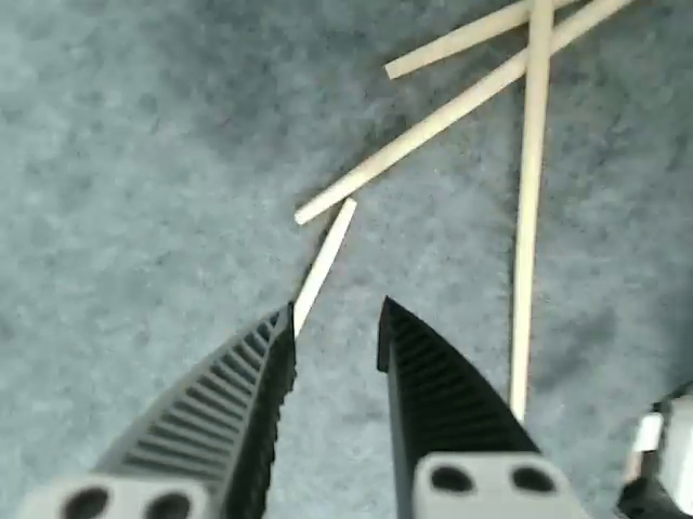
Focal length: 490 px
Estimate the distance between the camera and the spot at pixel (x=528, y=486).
7.5 cm
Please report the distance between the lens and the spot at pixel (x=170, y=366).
18.7 cm
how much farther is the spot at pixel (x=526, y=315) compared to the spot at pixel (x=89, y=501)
11.4 cm
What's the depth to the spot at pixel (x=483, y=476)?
7.4 cm
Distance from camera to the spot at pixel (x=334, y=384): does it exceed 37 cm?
no
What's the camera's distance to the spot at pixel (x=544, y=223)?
16.9 cm
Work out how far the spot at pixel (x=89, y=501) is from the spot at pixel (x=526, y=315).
15.7 cm
